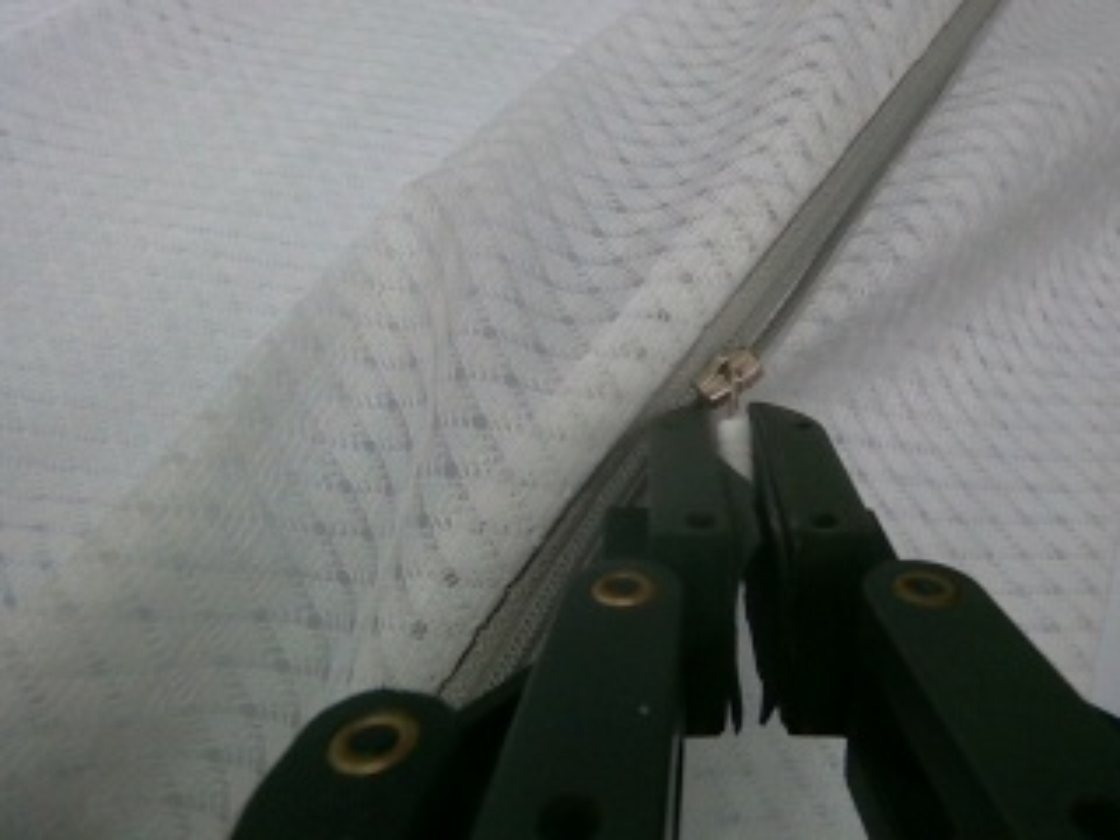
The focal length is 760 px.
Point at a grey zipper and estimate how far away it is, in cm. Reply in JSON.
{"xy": [754, 320], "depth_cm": 13.6}
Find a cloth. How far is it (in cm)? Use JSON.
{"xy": [474, 218], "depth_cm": 14.1}
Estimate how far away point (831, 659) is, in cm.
7.4
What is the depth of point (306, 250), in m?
0.165
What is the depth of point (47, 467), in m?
0.133
